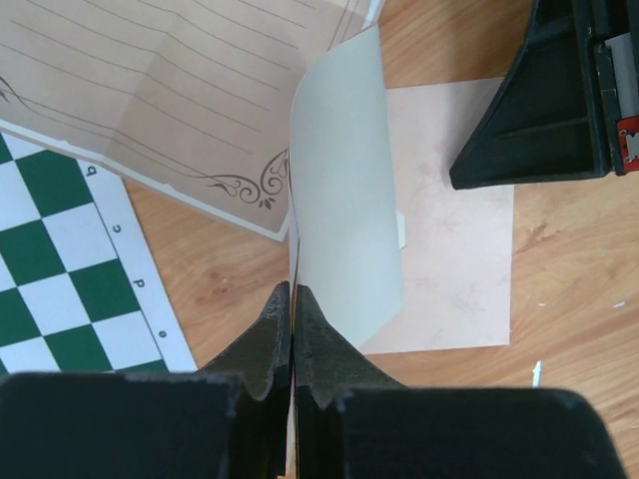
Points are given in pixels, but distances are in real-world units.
Measure point (556, 79) to point (69, 335), straight line.
They're about 31.2 cm apart.
Measure point (432, 31) to point (150, 210), straight line.
They're about 18.8 cm apart.
Measure point (267, 31) to point (556, 178), straight line.
They're about 15.5 cm apart.
camera to point (267, 31) longer than camera to point (150, 210)?
no
Farther one, point (124, 203) or point (556, 178)?
Point (124, 203), I'd say.
Quick sanity check: point (432, 31) more than 10 cm out from the camera?
yes
depth check: point (69, 335) vs point (556, 79), which is farther
Point (69, 335) is further away.
